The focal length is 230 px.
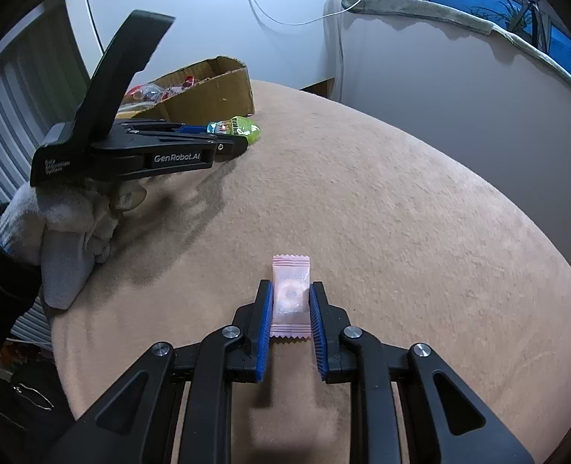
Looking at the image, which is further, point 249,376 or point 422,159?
point 422,159

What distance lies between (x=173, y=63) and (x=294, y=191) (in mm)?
413

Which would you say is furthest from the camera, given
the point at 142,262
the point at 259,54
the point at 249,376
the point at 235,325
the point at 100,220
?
the point at 259,54

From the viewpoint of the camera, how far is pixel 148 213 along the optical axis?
18.0cm

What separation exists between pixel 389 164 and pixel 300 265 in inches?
4.80

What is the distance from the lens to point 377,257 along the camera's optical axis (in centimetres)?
13.5

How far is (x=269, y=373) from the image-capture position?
0.343 ft

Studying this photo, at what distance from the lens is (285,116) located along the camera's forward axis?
0.24 meters

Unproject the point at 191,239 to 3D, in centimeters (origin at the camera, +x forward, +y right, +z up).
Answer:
(15.9, -6.8, -0.5)

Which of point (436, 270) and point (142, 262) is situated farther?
point (142, 262)

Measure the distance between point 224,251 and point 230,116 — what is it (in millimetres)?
178

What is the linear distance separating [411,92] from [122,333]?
738 mm

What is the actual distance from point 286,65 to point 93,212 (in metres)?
0.60

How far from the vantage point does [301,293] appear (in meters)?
0.12

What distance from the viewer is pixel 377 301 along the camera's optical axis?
120mm

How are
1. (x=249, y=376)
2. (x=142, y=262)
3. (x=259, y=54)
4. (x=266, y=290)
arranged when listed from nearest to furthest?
(x=249, y=376) < (x=266, y=290) < (x=142, y=262) < (x=259, y=54)

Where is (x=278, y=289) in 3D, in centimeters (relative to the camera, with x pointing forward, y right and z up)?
(12.3, -0.4, -3.1)

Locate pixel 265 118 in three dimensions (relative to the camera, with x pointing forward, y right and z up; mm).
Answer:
(245, -24, 131)

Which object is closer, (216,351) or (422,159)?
(216,351)

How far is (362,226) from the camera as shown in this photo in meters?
0.15

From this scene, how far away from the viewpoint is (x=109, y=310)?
12.9cm

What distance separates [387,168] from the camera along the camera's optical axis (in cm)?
17.7

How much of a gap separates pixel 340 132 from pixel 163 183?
18.3cm
